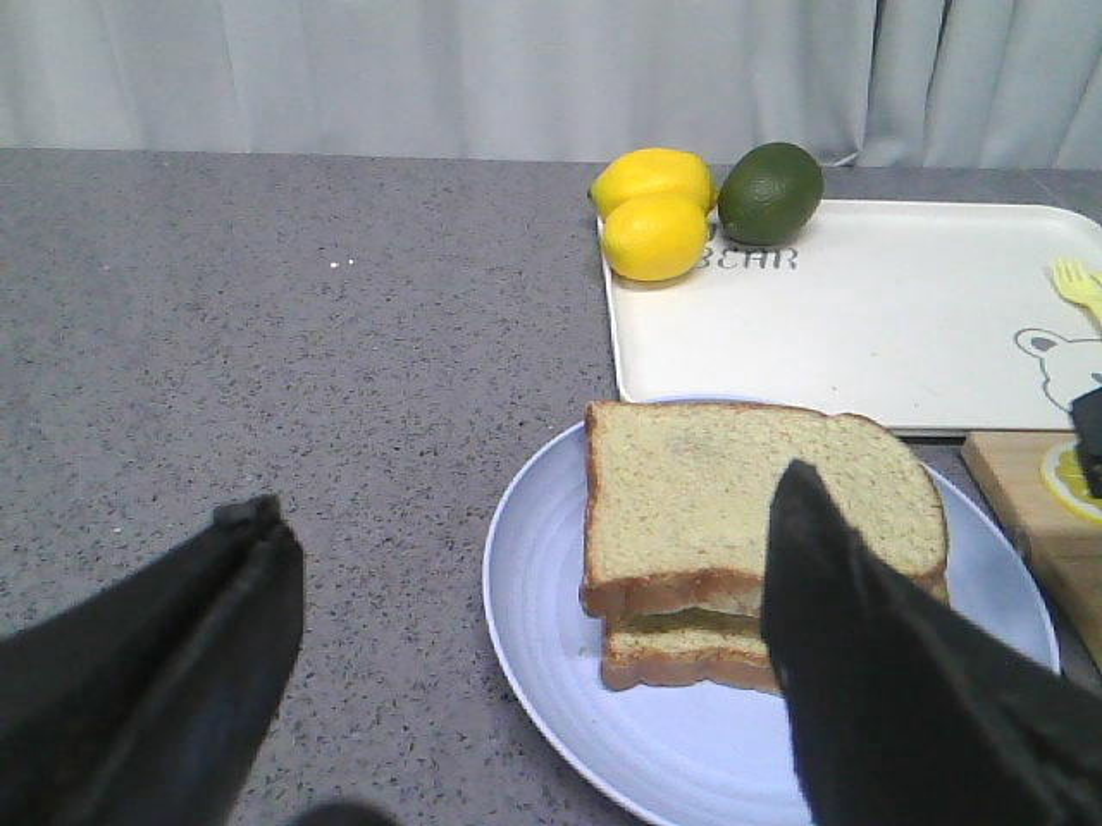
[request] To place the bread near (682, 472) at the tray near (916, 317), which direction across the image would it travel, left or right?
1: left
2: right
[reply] 2
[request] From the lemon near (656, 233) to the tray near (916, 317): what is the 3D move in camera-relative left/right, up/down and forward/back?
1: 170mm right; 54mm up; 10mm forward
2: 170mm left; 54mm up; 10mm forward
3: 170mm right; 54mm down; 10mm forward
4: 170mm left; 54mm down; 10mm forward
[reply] 3
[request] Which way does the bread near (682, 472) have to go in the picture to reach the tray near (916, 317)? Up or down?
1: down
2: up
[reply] 2
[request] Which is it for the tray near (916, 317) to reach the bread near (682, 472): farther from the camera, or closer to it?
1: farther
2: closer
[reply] 2
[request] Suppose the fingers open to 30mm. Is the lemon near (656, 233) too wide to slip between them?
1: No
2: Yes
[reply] 2
